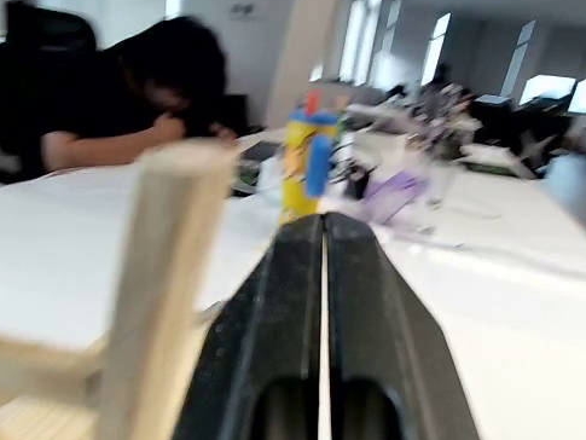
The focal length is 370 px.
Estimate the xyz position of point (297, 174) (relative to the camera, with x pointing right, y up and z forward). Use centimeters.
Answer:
(0.9, 7.6, 61.2)

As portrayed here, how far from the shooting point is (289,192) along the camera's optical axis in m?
0.631

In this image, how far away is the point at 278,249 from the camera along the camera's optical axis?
78 millimetres

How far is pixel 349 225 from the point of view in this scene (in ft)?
0.284

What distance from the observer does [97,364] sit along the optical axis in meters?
0.125

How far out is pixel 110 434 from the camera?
11.6cm

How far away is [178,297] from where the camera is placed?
10.9 cm

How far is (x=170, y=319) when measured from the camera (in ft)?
0.359

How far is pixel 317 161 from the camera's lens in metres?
0.576

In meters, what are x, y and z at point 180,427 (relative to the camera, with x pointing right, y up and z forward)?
(-0.016, -0.030, 0.055)

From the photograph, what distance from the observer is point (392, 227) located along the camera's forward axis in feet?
2.414
